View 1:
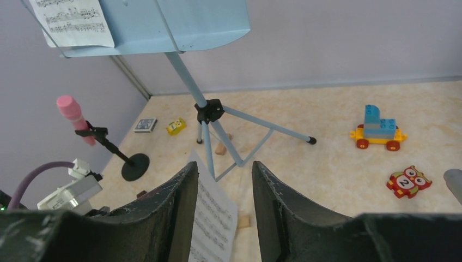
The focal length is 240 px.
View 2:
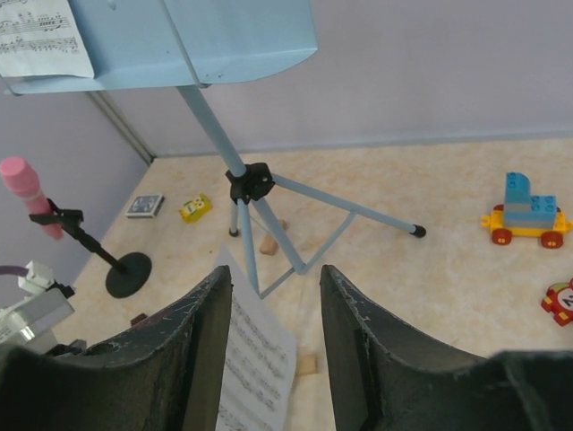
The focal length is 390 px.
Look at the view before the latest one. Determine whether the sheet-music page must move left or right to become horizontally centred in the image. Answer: right
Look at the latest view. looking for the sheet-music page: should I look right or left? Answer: left
